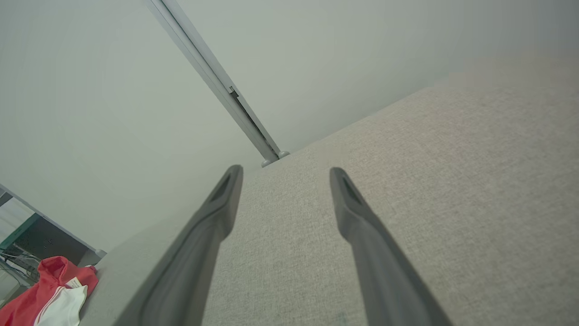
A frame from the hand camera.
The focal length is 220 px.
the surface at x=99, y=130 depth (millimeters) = 705
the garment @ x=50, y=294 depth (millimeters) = 397
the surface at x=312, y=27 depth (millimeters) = 551
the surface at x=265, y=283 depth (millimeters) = 224
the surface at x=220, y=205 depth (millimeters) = 82
